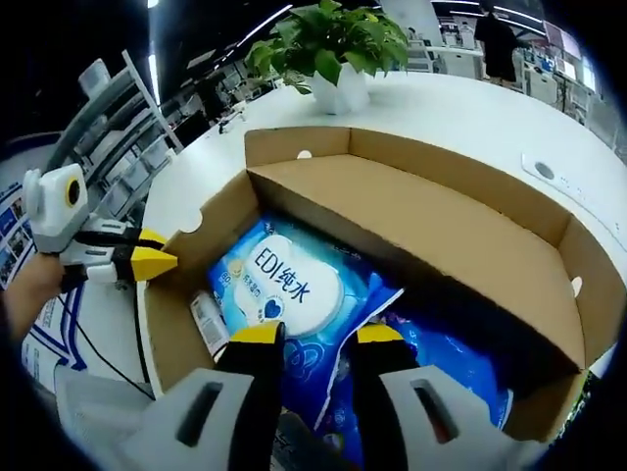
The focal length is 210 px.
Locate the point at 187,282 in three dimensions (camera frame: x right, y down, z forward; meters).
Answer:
(-0.137, 0.054, 0.189)

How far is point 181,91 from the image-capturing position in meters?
4.107

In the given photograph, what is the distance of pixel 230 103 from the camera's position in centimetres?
464.3

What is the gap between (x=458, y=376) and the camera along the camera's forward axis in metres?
0.060

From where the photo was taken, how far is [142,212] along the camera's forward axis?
1.836 m

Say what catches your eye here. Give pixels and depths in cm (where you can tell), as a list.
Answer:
- brown shoe box [441,231]: 9.7 cm
- small white bottle [209,324]: 16.0 cm
- potted green plant [333,39]
- soft blue wipes pack [284,285]: 14.4 cm
- white round table [470,108]: 30.1 cm

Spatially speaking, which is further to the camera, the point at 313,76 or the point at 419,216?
the point at 313,76

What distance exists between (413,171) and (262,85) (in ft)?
19.519

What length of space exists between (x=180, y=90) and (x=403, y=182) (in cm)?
693.8

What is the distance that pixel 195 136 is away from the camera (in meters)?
1.983

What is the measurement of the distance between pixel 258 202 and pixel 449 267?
18.5 centimetres

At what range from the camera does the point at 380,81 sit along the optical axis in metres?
0.587

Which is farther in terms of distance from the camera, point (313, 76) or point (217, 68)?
point (217, 68)

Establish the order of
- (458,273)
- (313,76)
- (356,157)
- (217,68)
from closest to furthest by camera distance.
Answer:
(458,273)
(356,157)
(313,76)
(217,68)

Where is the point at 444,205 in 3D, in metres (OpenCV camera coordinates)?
(0.098, -0.020, 0.132)

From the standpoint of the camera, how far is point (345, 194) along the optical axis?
0.132m

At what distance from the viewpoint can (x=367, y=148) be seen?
24.4cm

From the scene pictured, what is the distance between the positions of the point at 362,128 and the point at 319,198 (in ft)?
1.021
